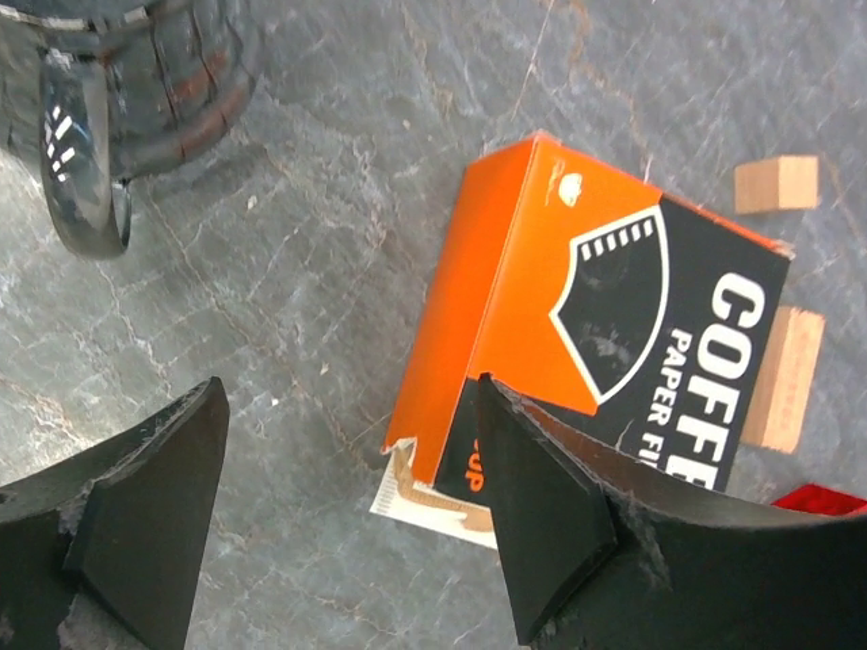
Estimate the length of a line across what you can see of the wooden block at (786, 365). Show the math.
Physical size ~ 7.4 cm
Opposite edges: (768, 447), (799, 308)
Size in pixels = sqrt((799 - 768)**2 + (447 - 308)**2) = 142 px
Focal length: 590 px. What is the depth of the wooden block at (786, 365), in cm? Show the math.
Distance from the camera = focal length * physical size / size in pixels = 590 * 7.4 / 142 = 30.7 cm
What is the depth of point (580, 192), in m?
0.209
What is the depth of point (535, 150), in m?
0.204
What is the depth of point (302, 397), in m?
0.240
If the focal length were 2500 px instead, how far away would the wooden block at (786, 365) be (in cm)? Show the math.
Distance from the camera = focal length * physical size / size in pixels = 2500 * 7.4 / 142 = 130.3 cm
